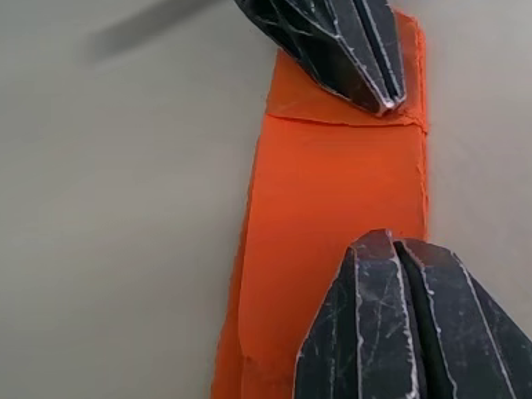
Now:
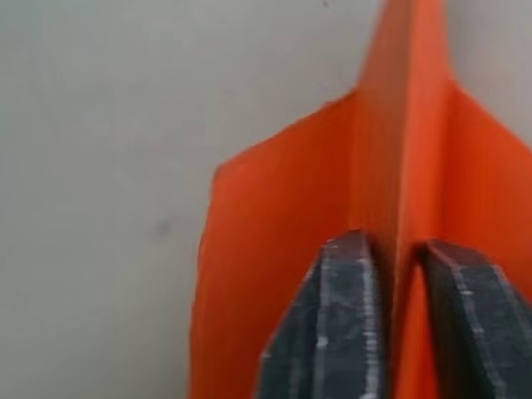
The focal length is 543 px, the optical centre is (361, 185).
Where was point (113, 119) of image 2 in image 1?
[247, 73]
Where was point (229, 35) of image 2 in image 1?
hidden
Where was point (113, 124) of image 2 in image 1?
[247, 77]
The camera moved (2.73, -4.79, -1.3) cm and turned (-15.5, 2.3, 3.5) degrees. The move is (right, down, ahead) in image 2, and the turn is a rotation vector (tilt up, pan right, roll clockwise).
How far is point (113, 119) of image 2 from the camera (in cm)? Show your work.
In image 1: (247, 73)
Lens distortion: small
Corrected for the turn = (247, 73) rotated by (15.5, -2.3, -3.5) degrees = (199, -86)
Shift in y = -86 - 119 = -205 px
Pixels from centre = -86 - 185 = -271 px
Depth = (focal length × move down - pixels from centre × move ahead) / shift = (543 × (-4.79) - (-271) × (-1.3)) / (-205) = (-2600.97 - 352.3) / (-205) = -2953.27 / (-205) = 14.4 cm
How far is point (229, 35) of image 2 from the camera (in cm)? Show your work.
In image 1: hidden, so can't triangulate
Depth by eye ≈ 15.0 cm
